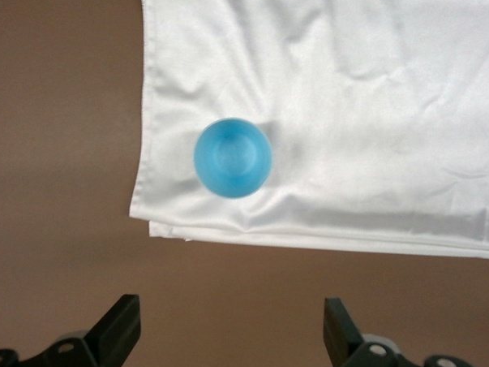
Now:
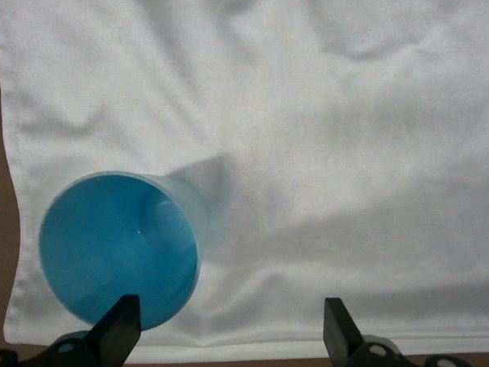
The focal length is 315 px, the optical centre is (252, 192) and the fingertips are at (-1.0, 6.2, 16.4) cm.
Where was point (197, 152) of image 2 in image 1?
[257, 118]
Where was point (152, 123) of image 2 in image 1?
[233, 97]
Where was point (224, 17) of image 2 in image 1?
[285, 43]
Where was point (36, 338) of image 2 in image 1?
[148, 216]
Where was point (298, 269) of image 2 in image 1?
[305, 194]
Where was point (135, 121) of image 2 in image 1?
[223, 95]
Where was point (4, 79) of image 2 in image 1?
[149, 59]
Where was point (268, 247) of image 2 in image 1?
[289, 179]
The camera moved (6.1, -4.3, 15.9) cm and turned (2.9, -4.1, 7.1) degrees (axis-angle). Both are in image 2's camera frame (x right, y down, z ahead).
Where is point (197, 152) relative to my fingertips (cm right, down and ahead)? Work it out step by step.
In image 1: (257, 118)
Lens distortion: small
Without the rotation = (257, 118) rotated by (-2.9, 4.1, -7.1) degrees = (271, 133)
Disparity in x = 271 - 197 = 74 px
Pixels from centre = 271 - 252 = 19 px
Depth = (focal length * move right - pixels from centre * move ahead) / disparity = (315 * 6.1 - 19 * 15.9) / 74 = (1921.5 - 302.1) / 74 = 1619.4 / 74 = 21.9 cm
Right of the camera = (x - centre x) * depth / focal length = (197 - 252) * 21.9 / 315 = -3.8 cm
Down from the camera = (y - centre y) * depth / focal length = (152 - 192) * 21.9 / 315 = -2.8 cm
From the fingertips = (right, down, depth) - fingertips = (-3.8, -2.8, 21.9) - (-1.0, 6.2, 16.4) = (-2.8, -9.0, 5.5) cm
Between the fingers? no
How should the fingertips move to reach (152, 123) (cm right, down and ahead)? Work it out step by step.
In image 1: (233, 97)
Lens distortion: small
Without the rotation = (233, 97) rotated by (-2.9, 4.1, -7.1) degrees = (245, 116)
Disparity in x = 245 - 152 = 93 px
Pixels from centre = 245 - 252 = -7 px
Depth = (focal length * move right - pixels from centre * move ahead) / disparity = (315 * 6.1 - (-7) * 15.9) / 93 = (1921.5 - (-111.3)) / 93 = 2032.8 / 93 = 21.9 cm
Right of the camera = (x - centre x) * depth / focal length = (152 - 252) * 21.9 / 315 = -7.0 cm
Down from the camera = (y - centre y) * depth / focal length = (123 - 192) * 21.9 / 315 = -4.8 cm
From the fingertips = (right, down, depth) - fingertips = (-7.0, -4.8, 21.9) - (-1.0, 6.2, 16.4) = (-6.0, -11.0, 5.5) cm
Between the fingers? no
